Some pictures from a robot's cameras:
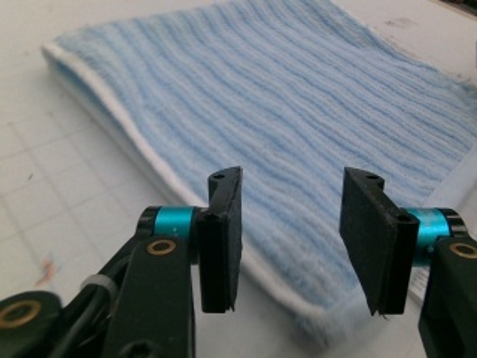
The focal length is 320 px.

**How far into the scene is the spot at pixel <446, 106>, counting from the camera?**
256 millimetres

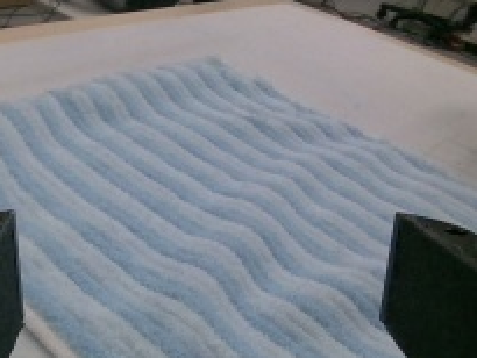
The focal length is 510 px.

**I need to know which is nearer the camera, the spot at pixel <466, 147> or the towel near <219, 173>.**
the towel near <219, 173>

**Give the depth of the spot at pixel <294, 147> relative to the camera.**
320 millimetres

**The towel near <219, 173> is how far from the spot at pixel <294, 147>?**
66 millimetres

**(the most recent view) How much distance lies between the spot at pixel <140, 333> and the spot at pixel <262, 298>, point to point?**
53 millimetres

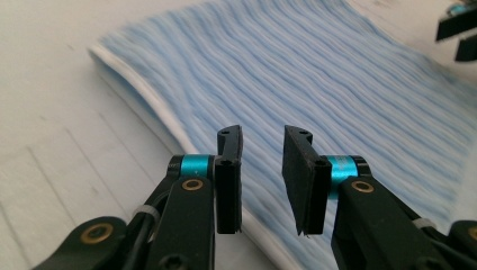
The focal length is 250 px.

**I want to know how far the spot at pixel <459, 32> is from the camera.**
221 millimetres

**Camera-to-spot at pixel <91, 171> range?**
130 millimetres

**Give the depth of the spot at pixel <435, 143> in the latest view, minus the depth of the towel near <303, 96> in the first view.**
-48 millimetres

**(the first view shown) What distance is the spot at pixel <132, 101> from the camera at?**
205 millimetres

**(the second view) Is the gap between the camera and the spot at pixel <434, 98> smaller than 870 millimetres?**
yes

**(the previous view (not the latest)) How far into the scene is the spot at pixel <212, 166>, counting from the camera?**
278 millimetres

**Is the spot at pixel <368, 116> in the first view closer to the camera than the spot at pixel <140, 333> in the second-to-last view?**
no

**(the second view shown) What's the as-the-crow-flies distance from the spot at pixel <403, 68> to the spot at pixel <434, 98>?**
67 millimetres

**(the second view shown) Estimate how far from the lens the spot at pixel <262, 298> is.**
200 millimetres

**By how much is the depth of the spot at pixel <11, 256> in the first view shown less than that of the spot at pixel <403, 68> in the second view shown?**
380 millimetres

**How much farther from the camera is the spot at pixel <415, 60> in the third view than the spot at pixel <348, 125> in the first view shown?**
38 millimetres

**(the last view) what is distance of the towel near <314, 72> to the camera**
216 millimetres

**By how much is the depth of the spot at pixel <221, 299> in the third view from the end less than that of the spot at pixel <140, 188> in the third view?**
54 millimetres

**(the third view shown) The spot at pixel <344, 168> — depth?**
78 millimetres

